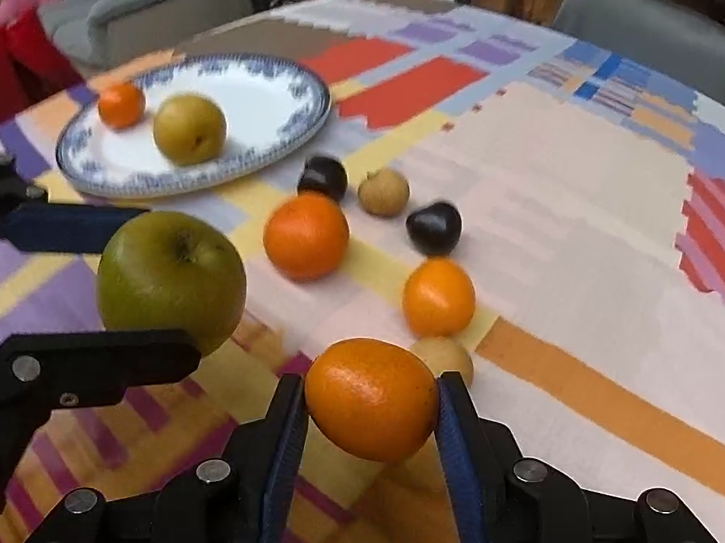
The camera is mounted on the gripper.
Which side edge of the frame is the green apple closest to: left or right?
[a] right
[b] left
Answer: b
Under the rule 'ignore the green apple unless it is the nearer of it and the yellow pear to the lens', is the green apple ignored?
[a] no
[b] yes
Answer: a
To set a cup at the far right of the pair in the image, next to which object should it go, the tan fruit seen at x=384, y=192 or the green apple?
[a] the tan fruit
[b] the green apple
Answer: a
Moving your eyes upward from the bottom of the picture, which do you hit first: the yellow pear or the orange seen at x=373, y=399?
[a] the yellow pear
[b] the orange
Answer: b
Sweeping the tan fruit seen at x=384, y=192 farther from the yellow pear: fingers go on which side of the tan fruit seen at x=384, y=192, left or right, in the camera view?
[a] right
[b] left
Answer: b
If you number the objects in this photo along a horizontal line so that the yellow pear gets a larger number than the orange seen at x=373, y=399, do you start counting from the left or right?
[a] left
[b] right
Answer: b
